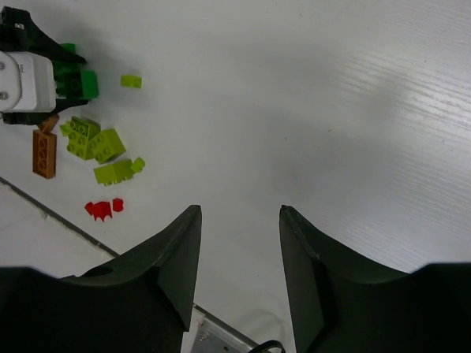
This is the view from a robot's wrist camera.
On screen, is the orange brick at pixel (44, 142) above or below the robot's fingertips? Above.
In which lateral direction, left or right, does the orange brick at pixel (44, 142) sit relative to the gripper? Left.
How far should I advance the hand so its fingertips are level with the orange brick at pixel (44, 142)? About 22.2 centimeters.
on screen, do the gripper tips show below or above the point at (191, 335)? Above.
